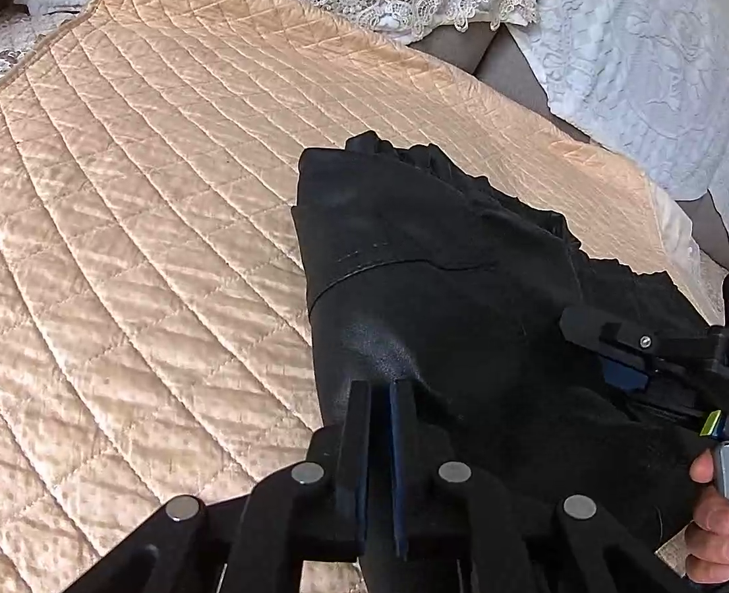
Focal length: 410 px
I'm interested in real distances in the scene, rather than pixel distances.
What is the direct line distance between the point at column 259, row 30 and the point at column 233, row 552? 47.7 centimetres
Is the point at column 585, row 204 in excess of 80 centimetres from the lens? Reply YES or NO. NO
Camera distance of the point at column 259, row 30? 37.4 centimetres
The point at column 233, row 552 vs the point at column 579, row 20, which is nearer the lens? the point at column 233, row 552
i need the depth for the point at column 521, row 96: 54.1 centimetres
